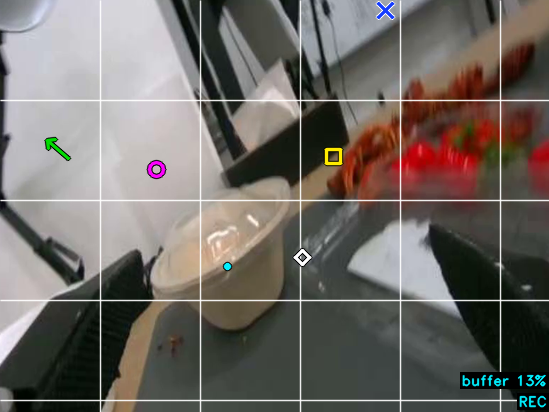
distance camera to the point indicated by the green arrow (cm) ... 61.0
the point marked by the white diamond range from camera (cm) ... 32.8
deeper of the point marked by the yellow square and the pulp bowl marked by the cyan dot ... point marked by the yellow square
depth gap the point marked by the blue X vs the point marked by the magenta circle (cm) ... 199.0
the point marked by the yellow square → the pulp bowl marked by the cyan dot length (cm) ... 42.2
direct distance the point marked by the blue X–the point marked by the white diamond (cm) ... 265.4
